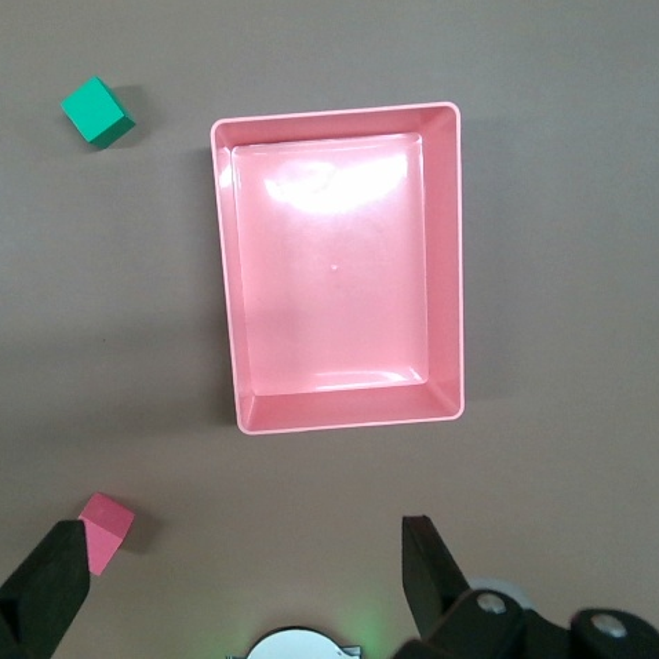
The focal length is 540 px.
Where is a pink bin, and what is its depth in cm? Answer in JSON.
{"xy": [226, 272], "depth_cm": 53.9}
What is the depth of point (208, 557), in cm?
70.6
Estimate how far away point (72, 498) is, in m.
0.689
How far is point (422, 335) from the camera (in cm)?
64.5
